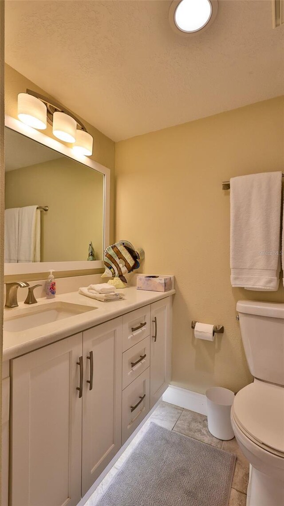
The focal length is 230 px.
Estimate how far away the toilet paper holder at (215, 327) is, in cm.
160.8
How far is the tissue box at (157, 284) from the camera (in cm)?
171.4
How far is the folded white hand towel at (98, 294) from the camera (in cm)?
136.3
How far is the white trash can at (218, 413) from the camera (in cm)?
143.7
